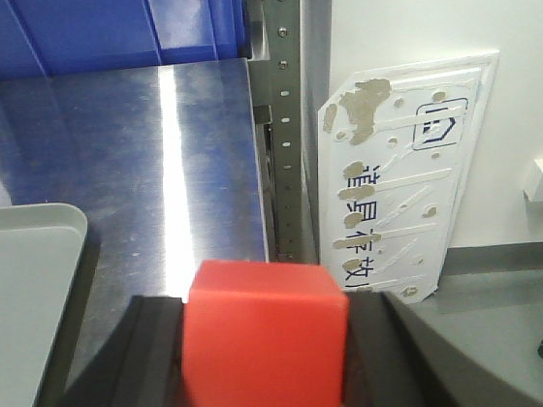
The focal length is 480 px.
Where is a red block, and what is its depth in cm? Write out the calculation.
Pixel: (266, 324)
Edges: (183, 351), (342, 357)
Apparent span = sqrt((342 - 183)**2 + (357 - 351)**2) = 159 px
Physical span ~ 3.1 cm
Depth = focal length * physical span / apparent span = 480 * 3.1 / 159 = 9.4 cm
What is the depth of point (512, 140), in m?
0.924
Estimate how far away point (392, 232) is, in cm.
101.6
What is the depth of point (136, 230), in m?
0.361
